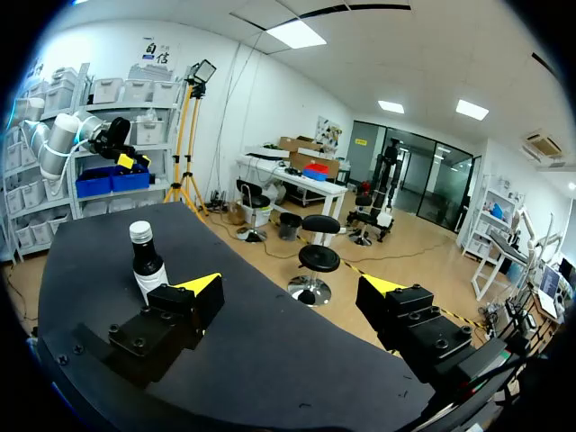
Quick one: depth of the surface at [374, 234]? ~2.77 metres
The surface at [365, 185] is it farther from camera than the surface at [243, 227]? yes
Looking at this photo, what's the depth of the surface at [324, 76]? ~2.73 metres
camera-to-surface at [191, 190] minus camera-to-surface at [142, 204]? ~0.59 metres
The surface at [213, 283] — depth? ~0.10 metres
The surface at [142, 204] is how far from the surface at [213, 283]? ~2.30 metres
